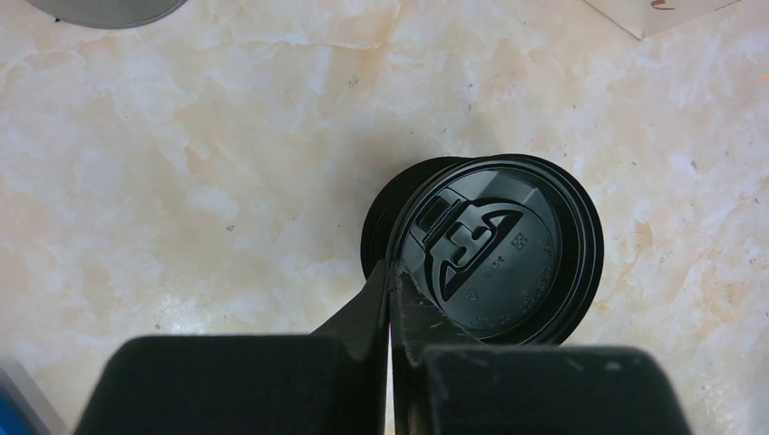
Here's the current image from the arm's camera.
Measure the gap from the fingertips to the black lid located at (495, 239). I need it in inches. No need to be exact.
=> 2
